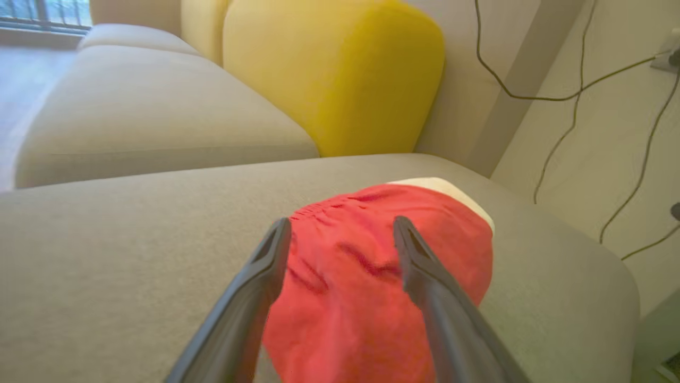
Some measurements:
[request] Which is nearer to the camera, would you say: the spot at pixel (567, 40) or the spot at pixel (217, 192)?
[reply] It looks like the spot at pixel (217, 192) is nearer.
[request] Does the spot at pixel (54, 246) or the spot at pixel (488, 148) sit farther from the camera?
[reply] The spot at pixel (488, 148) is the farther one.
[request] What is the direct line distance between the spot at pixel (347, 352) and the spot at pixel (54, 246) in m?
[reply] Best guess: 0.24 meters.
